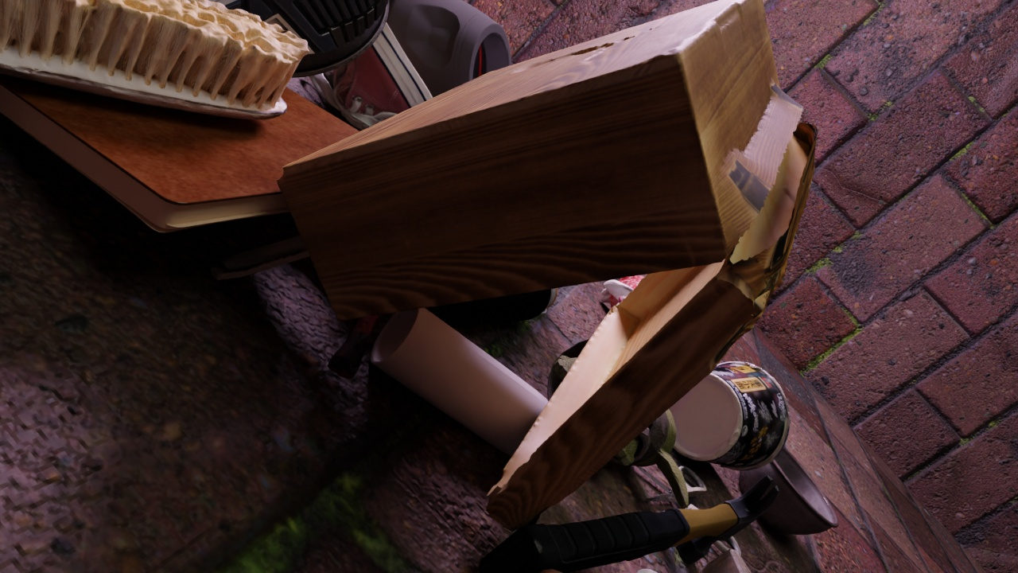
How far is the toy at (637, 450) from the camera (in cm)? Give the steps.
Opposite edges: (550, 370), (686, 485)
Actual size ≈ 16.7 cm
Size in the image = √((686 - 550)² + (485 - 370)²) = 178 px
Focal length ≈ 730 px
Depth = focal length × actual size / size in the image = 730 × 16.7 / 178 = 68.5 cm
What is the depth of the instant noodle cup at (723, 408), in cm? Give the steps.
Opposite edges: (670, 411), (788, 411)
Actual size ≈ 14.4 cm
Size in the image = 788 - 670 = 118 px
Depth = focal length × actual size / size in the image = 730 × 14.4 / 118 = 89.1 cm
